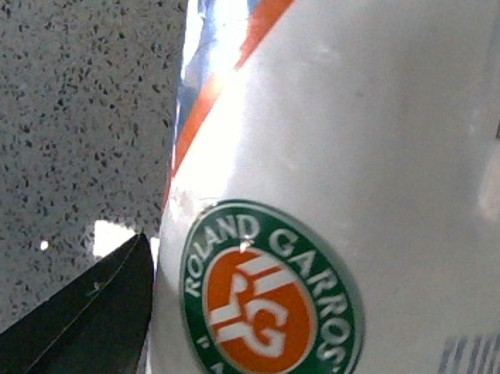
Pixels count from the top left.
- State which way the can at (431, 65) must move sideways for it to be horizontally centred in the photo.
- Left.
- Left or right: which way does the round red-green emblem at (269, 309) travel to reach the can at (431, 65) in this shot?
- Right.
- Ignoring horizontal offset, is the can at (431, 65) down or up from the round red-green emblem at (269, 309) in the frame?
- Up.
